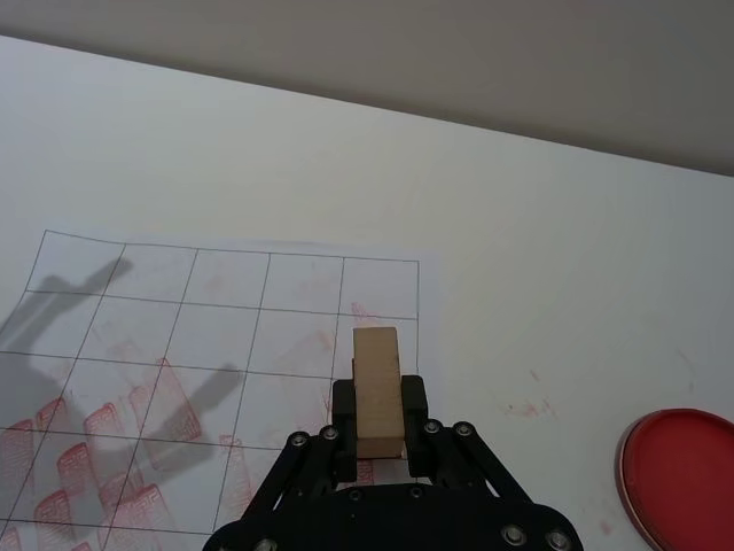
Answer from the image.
point 596,53 depth from viewpoint	253 mm
further back: the stamp seen at 377,385 or the paper seen at 172,332	The paper
closest between point 579,176 and point 481,512	Point 481,512
point 499,158 distance from lens	283 mm
the paper seen at 172,332 ↔ the stamp seen at 377,385 distance	117 mm
